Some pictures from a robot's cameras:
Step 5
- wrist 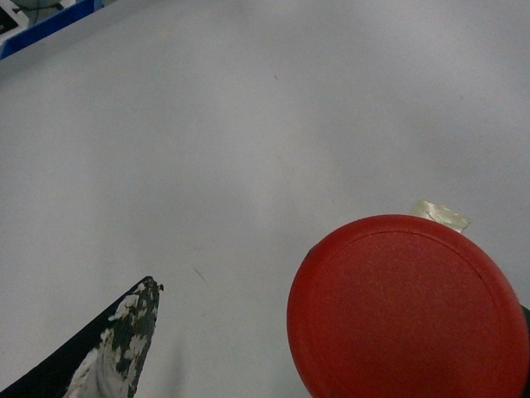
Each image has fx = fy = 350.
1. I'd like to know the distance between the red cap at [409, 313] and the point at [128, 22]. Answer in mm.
301 mm.
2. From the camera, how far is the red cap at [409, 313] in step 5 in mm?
63 mm.
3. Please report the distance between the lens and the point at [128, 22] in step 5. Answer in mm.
279 mm.
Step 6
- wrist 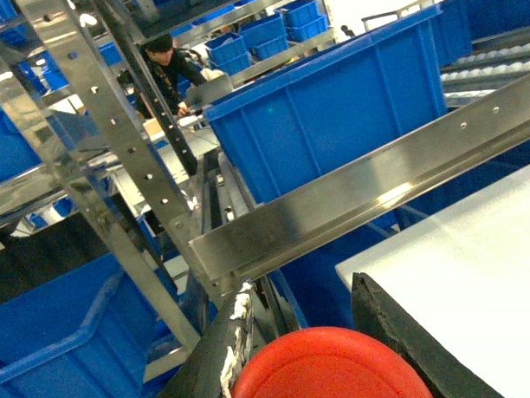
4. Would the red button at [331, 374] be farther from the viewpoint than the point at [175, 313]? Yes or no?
No.
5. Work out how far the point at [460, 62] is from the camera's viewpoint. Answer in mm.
1054 mm.
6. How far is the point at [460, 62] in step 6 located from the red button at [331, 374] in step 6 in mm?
1234 mm.
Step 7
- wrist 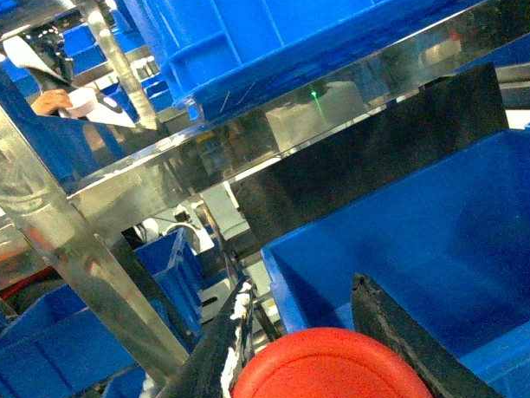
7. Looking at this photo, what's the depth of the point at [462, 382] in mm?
59 mm.
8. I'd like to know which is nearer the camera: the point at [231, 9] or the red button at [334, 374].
The red button at [334, 374].
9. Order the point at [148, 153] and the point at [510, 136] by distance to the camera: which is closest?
The point at [148, 153].
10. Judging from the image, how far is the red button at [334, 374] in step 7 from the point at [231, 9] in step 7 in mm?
200 mm.
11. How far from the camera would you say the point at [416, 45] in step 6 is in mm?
484 mm.
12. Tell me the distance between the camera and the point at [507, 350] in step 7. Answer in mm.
236 mm.
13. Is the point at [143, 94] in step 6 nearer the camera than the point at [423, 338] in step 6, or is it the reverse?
The point at [423, 338] in step 6.
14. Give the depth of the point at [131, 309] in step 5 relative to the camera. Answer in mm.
81 mm.
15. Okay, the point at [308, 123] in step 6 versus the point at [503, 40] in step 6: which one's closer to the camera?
The point at [308, 123] in step 6.
